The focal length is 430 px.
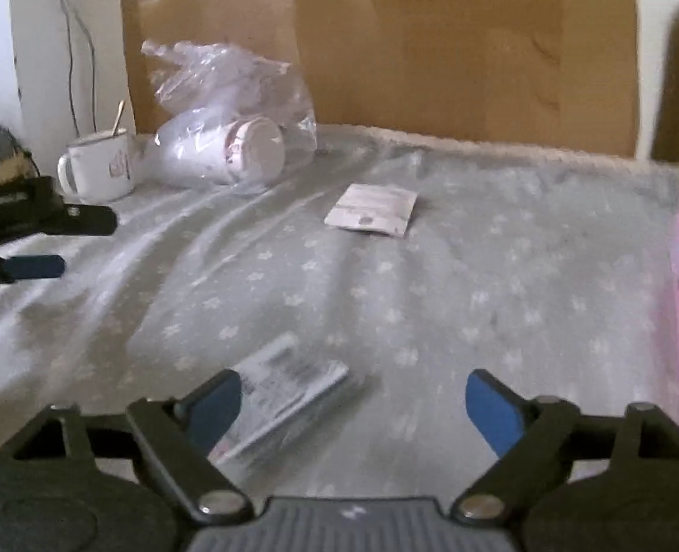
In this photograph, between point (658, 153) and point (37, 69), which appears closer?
point (658, 153)

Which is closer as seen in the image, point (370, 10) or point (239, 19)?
point (370, 10)

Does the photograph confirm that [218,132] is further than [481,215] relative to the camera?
Yes

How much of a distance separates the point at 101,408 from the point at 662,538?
0.23m

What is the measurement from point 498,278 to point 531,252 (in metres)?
0.06

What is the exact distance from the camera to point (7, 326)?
26.6 cm

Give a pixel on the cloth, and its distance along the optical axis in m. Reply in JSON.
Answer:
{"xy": [479, 259], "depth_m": 0.316}

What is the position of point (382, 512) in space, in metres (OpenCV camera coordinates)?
(0.006, 0.033, 0.055)

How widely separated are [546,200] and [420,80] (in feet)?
0.66

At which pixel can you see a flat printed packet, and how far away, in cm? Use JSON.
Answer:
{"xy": [290, 396], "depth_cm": 20.6}

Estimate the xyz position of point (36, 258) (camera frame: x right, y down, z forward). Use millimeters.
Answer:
(-236, -14, 282)

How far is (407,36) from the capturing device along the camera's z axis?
1.470 ft

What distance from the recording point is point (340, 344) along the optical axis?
0.24 metres

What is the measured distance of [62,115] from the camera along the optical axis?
694 millimetres

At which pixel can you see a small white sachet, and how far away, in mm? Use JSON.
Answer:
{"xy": [372, 209], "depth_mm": 393}

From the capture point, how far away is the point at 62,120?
0.69 metres

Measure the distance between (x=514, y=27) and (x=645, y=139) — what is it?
0.19 m

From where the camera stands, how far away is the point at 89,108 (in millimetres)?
713

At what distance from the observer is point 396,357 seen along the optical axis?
0.23 meters

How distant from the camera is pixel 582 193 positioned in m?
0.43
